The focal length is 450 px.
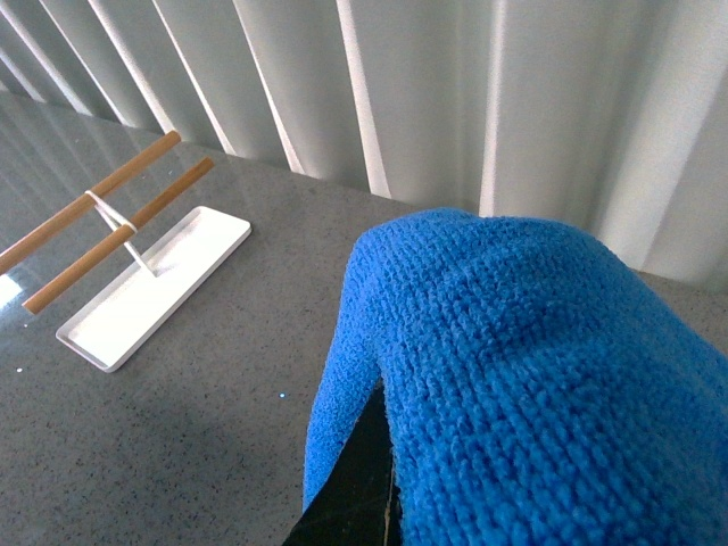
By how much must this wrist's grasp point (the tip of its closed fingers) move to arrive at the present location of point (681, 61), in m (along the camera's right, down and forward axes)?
(0.232, -0.186, 0.237)

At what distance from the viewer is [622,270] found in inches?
3.41

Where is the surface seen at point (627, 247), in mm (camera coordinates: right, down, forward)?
(275, -33, 469)

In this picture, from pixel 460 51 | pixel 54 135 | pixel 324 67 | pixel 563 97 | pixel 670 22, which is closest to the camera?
pixel 670 22

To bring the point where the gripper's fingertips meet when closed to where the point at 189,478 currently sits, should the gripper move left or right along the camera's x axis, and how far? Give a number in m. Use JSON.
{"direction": "left", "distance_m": 0.163}

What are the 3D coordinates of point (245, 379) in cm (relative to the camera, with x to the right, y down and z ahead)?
(-12.1, 10.3, 46.1)

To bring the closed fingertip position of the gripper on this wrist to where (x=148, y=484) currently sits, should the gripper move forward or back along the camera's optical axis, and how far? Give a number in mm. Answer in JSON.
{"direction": "forward", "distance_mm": 302}

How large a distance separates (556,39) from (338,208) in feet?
1.090

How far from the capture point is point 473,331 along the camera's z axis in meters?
0.067

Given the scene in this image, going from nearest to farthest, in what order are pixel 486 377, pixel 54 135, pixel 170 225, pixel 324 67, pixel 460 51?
pixel 486 377 < pixel 460 51 < pixel 324 67 < pixel 170 225 < pixel 54 135

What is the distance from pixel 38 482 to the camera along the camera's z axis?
422 mm

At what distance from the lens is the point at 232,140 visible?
0.738 m

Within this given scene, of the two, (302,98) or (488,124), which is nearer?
(488,124)

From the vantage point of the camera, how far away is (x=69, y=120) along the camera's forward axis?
1.003 m

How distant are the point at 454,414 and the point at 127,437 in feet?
1.532

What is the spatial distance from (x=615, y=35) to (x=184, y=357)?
1.681 feet

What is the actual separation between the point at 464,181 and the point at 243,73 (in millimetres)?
337

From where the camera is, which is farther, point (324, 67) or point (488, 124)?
point (324, 67)

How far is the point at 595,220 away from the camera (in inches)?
19.56

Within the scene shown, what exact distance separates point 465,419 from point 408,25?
47.2 cm

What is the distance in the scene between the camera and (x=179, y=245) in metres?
0.623

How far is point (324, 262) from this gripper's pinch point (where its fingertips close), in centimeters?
46.2

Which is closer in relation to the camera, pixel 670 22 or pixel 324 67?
pixel 670 22

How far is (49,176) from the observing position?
2.784 feet

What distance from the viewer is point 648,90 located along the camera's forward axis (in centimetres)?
37.4

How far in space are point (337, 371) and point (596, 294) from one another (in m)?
0.057

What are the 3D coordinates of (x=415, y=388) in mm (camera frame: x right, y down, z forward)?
(8, 16, 66)
